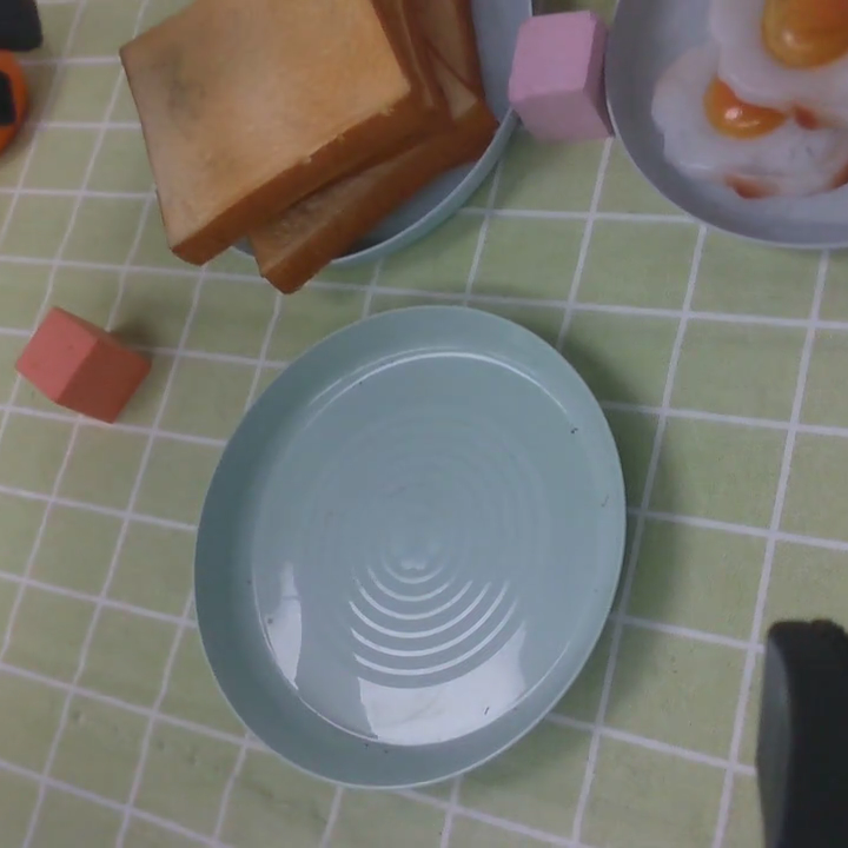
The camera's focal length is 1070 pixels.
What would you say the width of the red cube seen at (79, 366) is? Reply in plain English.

The red cube seen at (79, 366) has a width of 5.1 centimeters.

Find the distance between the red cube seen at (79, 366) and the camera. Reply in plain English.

Relative to the camera, the red cube seen at (79, 366) sits at a depth of 48.0 centimeters.

